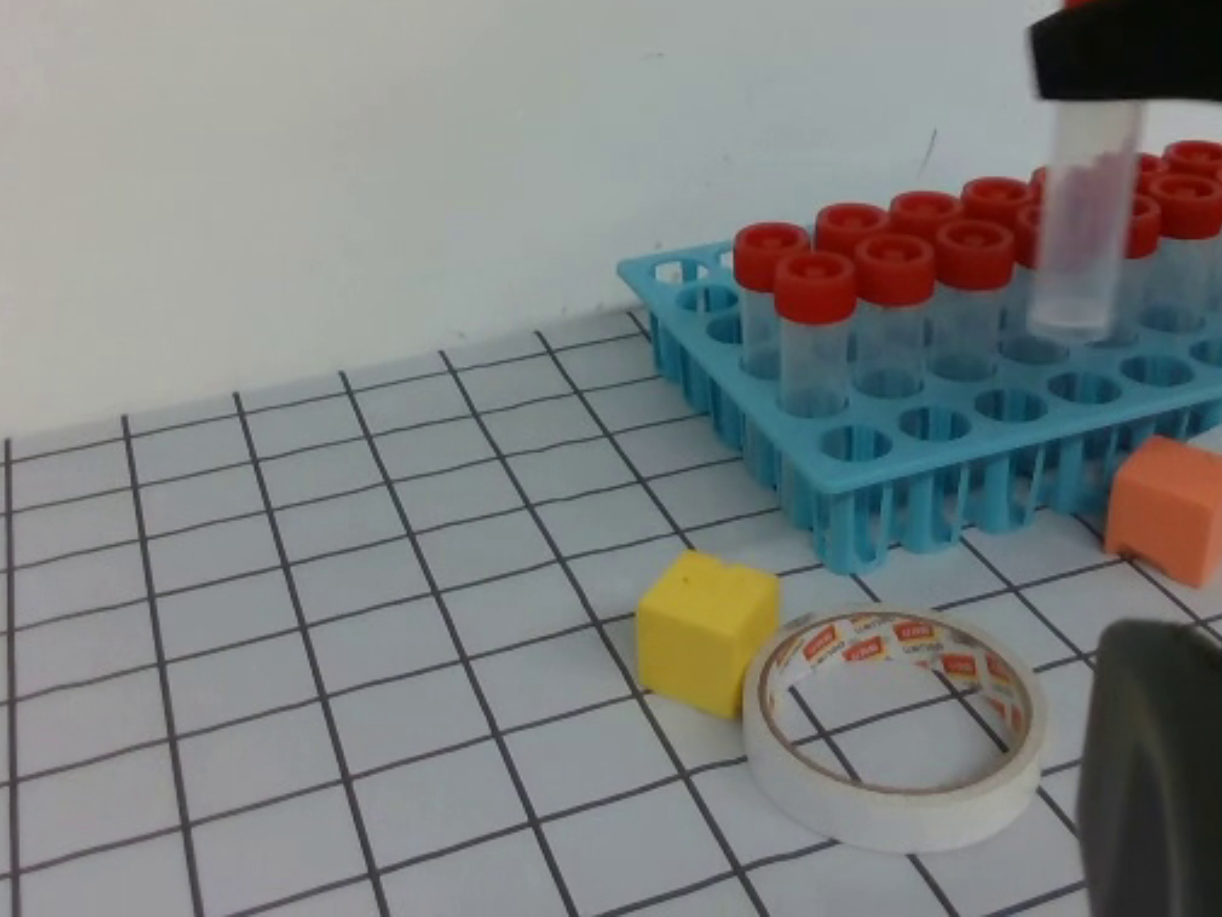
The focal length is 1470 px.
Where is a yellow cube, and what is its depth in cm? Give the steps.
Position in the image: (705, 615)
Opposite edges: (677, 697), (726, 565)
Apparent size = sqrt((726 - 677)**2 + (697 - 565)**2) = 141 px
Physical size ~ 4.5 cm
Depth = focal length * physical size / apparent size = 1470 * 4.5 / 141 = 46.9 cm
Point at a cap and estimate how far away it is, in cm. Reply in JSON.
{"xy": [765, 245], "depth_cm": 55.5}
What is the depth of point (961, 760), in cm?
44.8
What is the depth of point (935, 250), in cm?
53.9
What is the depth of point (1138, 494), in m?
0.526
